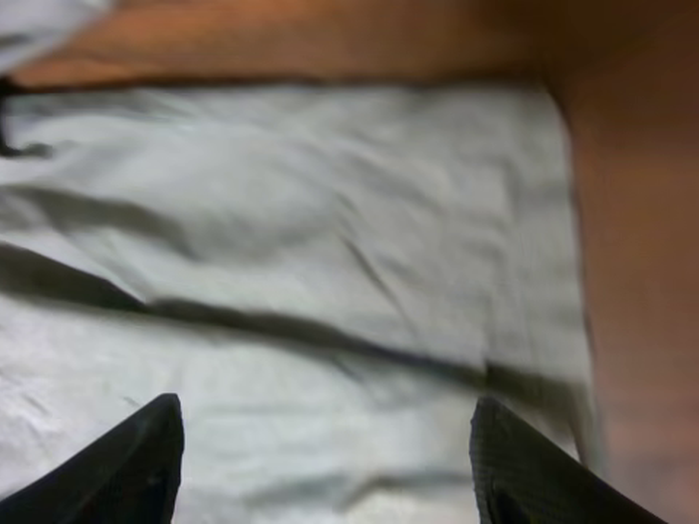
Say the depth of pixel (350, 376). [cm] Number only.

20.9

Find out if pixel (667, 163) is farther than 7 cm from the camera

yes

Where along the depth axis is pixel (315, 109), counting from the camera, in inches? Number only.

7.0

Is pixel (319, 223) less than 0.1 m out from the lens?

no

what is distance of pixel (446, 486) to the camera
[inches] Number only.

8.4

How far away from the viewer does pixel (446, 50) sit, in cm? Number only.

16.2

